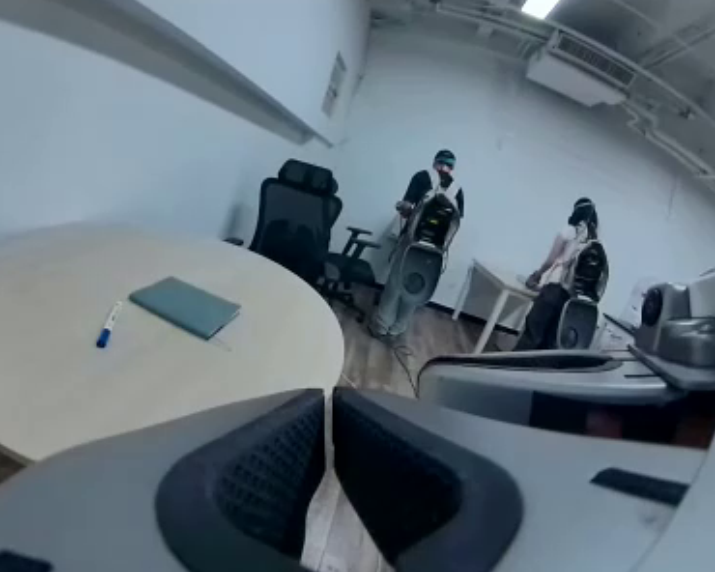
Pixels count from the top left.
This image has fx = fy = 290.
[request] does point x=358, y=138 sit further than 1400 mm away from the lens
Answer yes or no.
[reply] yes
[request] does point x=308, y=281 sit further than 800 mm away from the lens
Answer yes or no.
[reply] yes
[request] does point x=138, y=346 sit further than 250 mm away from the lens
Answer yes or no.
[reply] yes
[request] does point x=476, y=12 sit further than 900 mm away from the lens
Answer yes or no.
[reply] yes
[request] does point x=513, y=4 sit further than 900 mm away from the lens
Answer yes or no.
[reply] yes
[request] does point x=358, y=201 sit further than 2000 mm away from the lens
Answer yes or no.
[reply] yes
